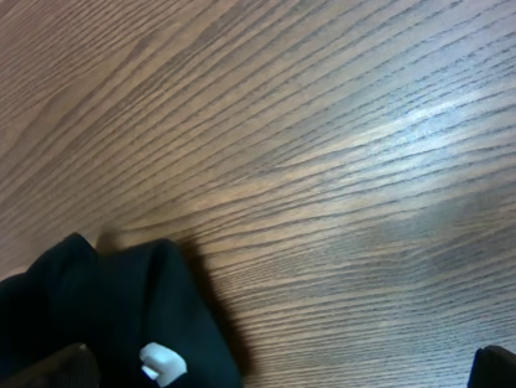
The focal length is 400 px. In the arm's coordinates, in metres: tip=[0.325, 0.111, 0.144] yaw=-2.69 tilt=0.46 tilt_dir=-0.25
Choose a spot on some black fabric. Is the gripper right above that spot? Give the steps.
Black fabric: pixel (118, 301)
Where the gripper would land: (377, 246)
Error right in the picture ≈ -0.170 m
Error up in the picture ≈ -0.048 m
Picture right, in the arm's axes = (cos(yaw), sin(yaw)) = (cos(-2.69), sin(-2.69)) = (-0.900, -0.436)
Picture up, in the arm's axes = (-sin(yaw), cos(yaw)) = (0.436, -0.900)
Move = error right · picture right + error up · picture up = -0.170 · (-0.900, -0.436) + (-0.048) · (0.436, -0.900) = (0.132, 0.117) m
Target = tip + move = (0.325, 0.111) + (0.132, 0.117) = (0.457, 0.228) m
Distance to move = √(0.132² + 0.117²) = 0.176 m
Lined up (within 0.02 m)? 0.176 ≥ 0.02, so no
